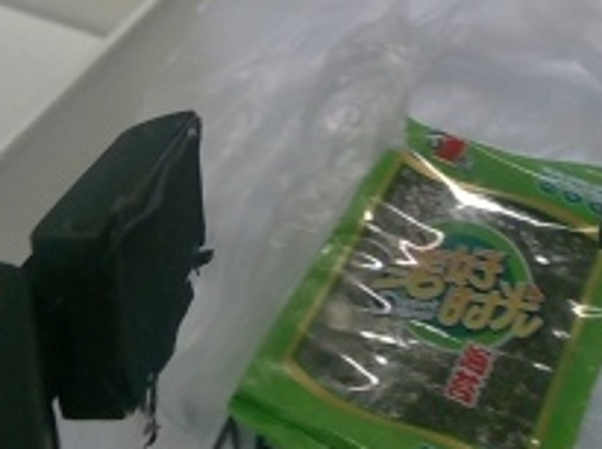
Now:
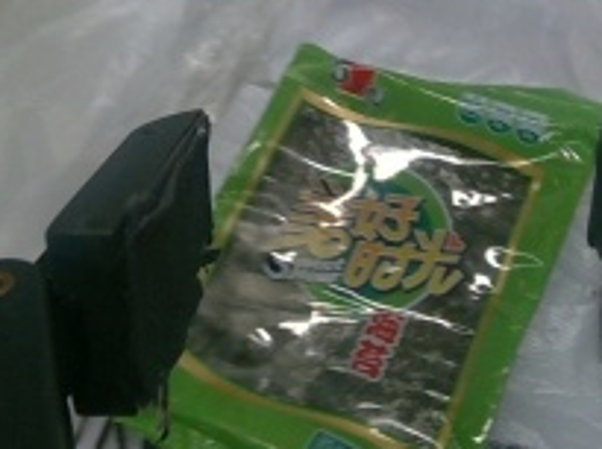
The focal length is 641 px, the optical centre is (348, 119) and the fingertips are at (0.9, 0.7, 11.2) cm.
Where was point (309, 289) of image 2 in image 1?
[408, 324]
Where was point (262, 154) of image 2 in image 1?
[368, 206]
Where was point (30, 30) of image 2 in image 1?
[175, 87]
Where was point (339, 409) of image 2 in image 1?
[439, 428]
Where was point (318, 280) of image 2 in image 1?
[416, 317]
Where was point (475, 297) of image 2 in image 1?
[553, 340]
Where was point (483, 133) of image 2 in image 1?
[559, 203]
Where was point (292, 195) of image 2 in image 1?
[393, 243]
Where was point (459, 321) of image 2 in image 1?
[540, 360]
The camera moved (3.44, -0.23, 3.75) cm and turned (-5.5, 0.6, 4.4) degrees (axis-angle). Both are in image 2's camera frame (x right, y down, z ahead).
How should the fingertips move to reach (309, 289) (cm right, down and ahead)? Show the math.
Match in image 1: (408, 324)
Lens distortion: small
With the camera's turn undone = (408, 324) rotated by (5.5, -0.6, -4.4) degrees = (413, 253)
Parallax in x = 413 − 309 = 104 px
Pixels from centre = 413 − 348 = 65 px
Depth = (focal length × move right − pixels from centre × move ahead) / parallax = (641 × 3.44 − 65 × 3.75) / 104 = (2205.04 − 243.75) / 104 = 1961.29 / 104 = 18.9 cm
Right of the camera = (x − centre x) × depth / focal length = (309 − 348) × 18.9 / 641 = -1.1 cm
Down from the camera = (y − centre y) × depth / focal length = (289 − 119) × 18.9 / 641 = 5.0 cm
From the fingertips = (right, down, depth) − fingertips = (-1.1, 5.0, 18.9) − (0.9, 0.7, 11.2) = (-2.0, 4.3, 7.7) cm
If I closed now, would that point be between the fingertips? no
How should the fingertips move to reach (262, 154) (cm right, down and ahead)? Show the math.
Match in image 1: (368, 206)
Lens distortion: small
With the camera's turn undone = (368, 206) rotated by (5.5, -0.6, -4.4) degrees = (365, 142)
Parallax in x = 365 − 262 = 103 px
Pixels from centre = 365 − 348 = 17 px
Depth = (focal length × move right − pixels from centre × move ahead) / parallax = (641 × 3.44 − 17 × 3.75) / 103 = (2205.04 − 63.75) / 103 = 2141.29 / 103 = 20.8 cm
Right of the camera = (x − centre x) × depth / focal length = (262 − 348) × 20.8 / 641 = -2.8 cm
Down from the camera = (y − centre y) × depth / focal length = (154 − 119) × 20.8 / 641 = 1.1 cm
From the fingertips = (right, down, depth) − fingertips = (-2.8, 1.1, 20.8) − (0.9, 0.7, 11.2) = (-3.7, 0.4, 9.6) cm
If I closed now, would that point be between the fingertips? no
